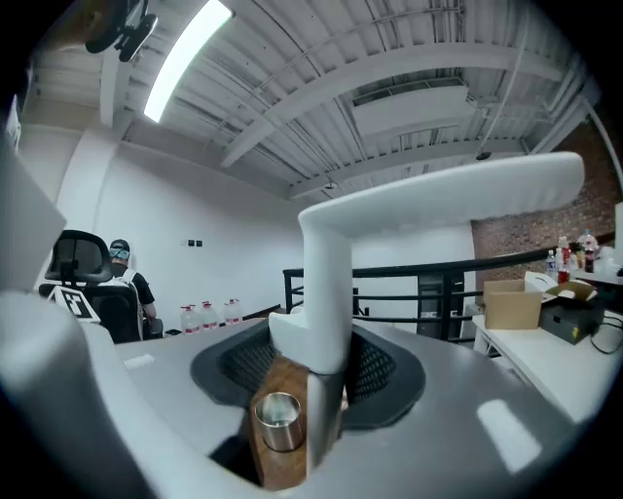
depth from camera for pixel <258, 139>
In centimeters, please. -> 168 cm
In the actual world, pixel <238, 206> is how far from pixel <230, 299>? In centimeters, please. -> 164 cm
Between pixel <258, 139> and pixel <220, 292>, what's the distance? In centimeters, please. -> 239 cm
Distance between pixel <206, 243> and pixel <401, 166> please
In centimeters, please. -> 367 cm
Which is the more faraway one, pixel <238, 206> or pixel <230, 299>? -> Pixel <238, 206>
